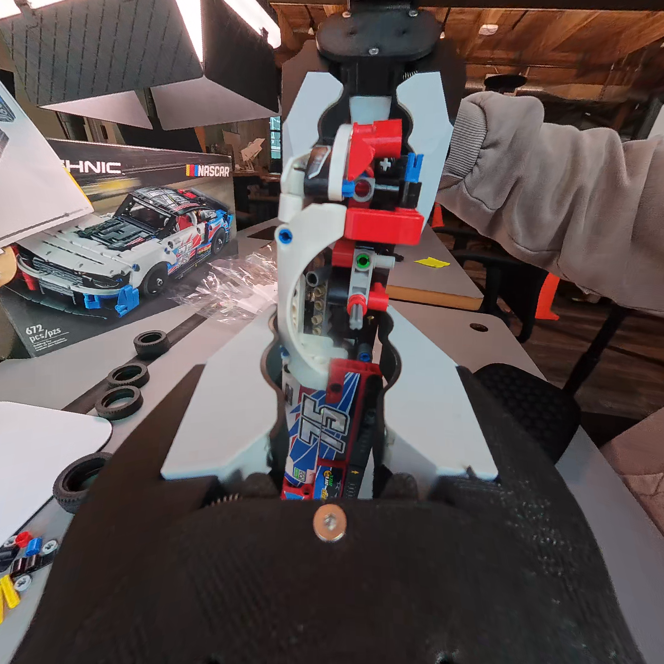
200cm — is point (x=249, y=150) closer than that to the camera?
No.
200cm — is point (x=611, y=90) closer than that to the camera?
No.
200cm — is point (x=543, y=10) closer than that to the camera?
No.
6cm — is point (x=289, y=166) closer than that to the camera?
No.
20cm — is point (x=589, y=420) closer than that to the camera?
No.
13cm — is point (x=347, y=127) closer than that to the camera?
Yes.
